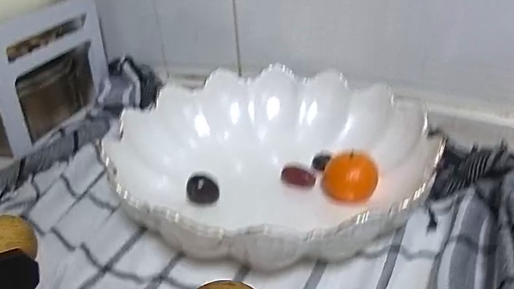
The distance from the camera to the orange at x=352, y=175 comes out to 360 millimeters.
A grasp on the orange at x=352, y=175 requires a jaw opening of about 47 millimeters.
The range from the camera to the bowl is 468 millimeters.
